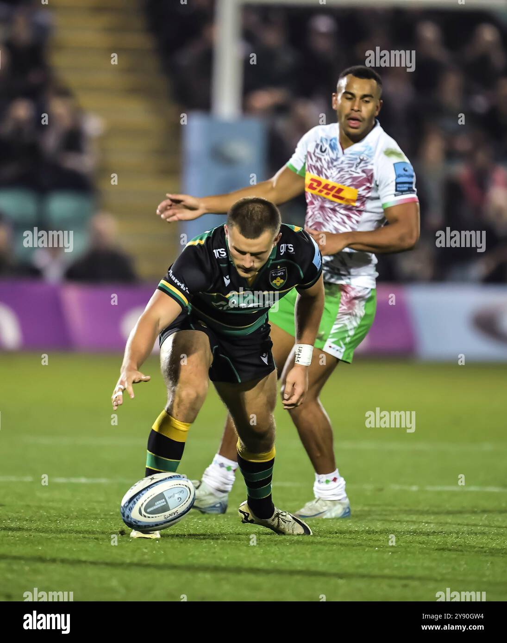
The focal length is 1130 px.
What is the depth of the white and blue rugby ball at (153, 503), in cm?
510.5
